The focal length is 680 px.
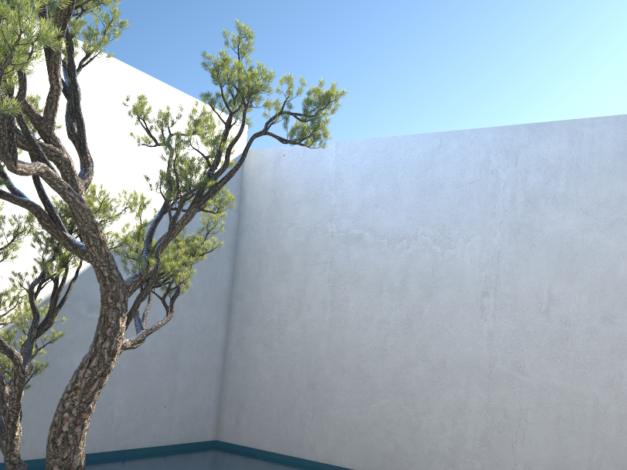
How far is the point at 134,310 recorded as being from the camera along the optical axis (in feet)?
10.4

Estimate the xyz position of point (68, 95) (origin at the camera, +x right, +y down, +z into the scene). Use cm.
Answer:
(-119, -67, 340)

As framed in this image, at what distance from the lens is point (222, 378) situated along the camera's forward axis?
631 cm

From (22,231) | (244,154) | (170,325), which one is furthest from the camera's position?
(170,325)

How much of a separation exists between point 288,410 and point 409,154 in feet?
7.86

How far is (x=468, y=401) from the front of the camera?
4995mm

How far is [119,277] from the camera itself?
3130 millimetres

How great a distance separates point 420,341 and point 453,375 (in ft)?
1.24

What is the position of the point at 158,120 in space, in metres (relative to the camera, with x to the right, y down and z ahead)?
(-0.84, -0.62, 3.80)

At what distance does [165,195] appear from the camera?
340cm

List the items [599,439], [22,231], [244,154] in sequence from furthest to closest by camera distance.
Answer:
[599,439]
[244,154]
[22,231]

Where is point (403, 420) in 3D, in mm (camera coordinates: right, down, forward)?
(704, 1447, 5247)

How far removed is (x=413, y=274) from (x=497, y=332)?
0.83 metres

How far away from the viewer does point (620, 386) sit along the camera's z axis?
176 inches

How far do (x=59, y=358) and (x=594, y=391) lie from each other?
3745mm

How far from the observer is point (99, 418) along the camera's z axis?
5122 millimetres

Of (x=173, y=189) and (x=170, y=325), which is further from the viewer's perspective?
(x=170, y=325)

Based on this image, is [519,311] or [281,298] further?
[281,298]

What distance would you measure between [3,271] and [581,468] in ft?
13.4

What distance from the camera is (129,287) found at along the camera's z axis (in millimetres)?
3148

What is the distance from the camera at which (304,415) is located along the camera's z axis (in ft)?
18.8

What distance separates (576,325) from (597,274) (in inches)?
14.9

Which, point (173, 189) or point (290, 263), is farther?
point (290, 263)
